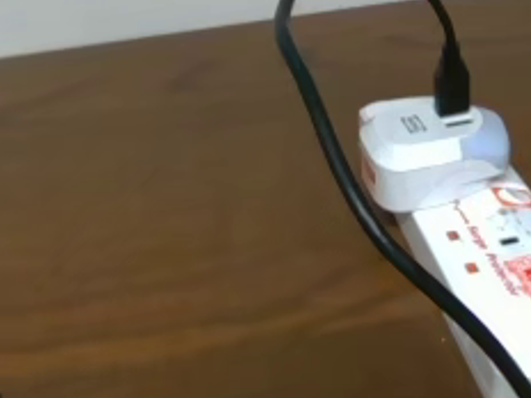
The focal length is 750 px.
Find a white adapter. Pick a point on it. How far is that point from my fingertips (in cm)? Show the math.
Where the fingertips would meet: pixel (311, 392), depth ≈ 9.5 cm
White adapter: pixel (436, 156), depth ≈ 33.8 cm
Forward = object depth − fingertip depth = 33.8 − 9.5 = 24.3 cm
Right of the fingertips ≈ 5.6 cm
Down from the fingertips ≈ -1.8 cm
Distance = √(forward² + right² + down²) = √(24.3² + 5.6² + (-1.8)²) = 25.0 cm
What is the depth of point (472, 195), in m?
0.35
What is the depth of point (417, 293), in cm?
33.4
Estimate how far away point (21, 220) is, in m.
0.41
